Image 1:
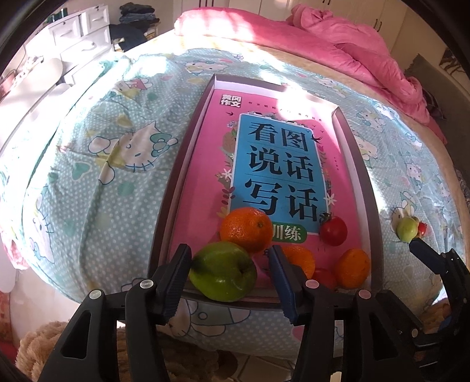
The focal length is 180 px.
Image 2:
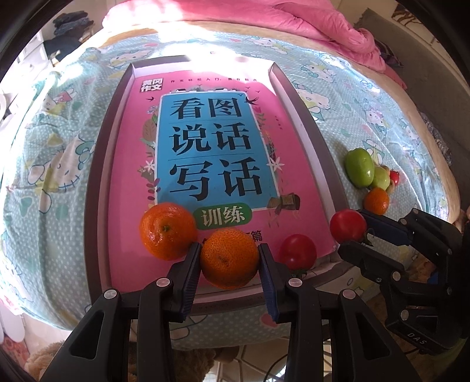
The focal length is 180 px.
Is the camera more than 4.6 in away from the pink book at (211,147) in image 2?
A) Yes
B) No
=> A
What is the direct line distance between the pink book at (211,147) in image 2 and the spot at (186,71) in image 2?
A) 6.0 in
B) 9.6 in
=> A
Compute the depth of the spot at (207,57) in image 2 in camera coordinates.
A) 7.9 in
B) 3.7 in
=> A
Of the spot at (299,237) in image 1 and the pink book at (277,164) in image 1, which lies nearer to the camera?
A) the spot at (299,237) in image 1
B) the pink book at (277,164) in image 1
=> A
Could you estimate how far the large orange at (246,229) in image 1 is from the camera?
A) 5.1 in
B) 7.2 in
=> A
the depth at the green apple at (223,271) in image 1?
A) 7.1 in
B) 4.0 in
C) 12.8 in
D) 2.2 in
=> B
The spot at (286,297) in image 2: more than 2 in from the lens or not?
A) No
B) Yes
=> B
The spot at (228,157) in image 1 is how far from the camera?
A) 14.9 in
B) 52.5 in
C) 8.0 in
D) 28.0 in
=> C
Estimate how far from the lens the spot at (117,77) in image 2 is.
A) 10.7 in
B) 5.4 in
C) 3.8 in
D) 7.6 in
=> D
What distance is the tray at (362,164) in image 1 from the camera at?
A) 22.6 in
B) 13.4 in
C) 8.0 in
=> C
